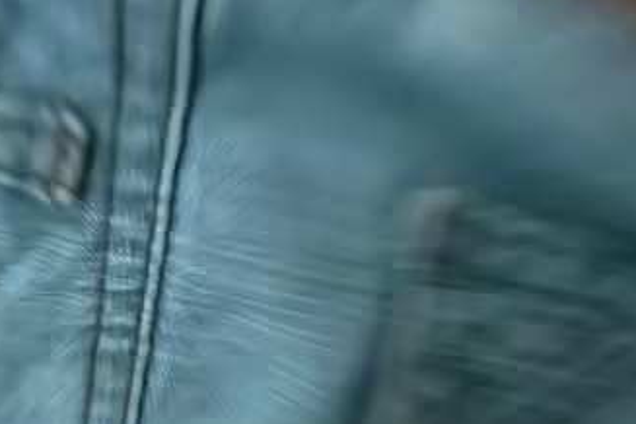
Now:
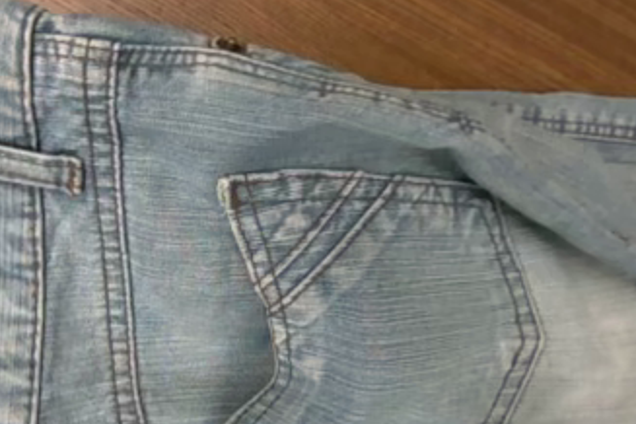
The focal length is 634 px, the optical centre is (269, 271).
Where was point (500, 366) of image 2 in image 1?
out of view
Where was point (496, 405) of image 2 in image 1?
out of view
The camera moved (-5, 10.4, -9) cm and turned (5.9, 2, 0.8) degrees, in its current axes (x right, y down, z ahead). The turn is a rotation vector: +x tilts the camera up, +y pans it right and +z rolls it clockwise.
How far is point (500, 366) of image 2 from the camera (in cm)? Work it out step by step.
Same point in image 1: out of view, so can't triangulate
Estimated depth ≈ 26.5 cm
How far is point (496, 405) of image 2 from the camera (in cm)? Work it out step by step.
Same point in image 1: out of view, so can't triangulate
Estimated depth ≈ 26.6 cm
